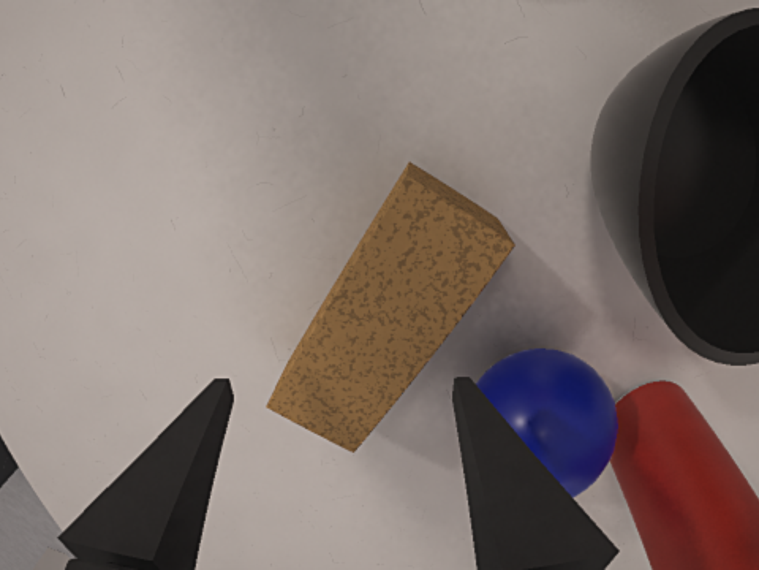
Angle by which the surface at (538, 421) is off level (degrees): 48
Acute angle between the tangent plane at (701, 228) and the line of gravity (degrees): 90
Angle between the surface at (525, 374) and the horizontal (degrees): 82
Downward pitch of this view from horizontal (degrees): 67
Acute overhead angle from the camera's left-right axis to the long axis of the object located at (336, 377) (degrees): 59
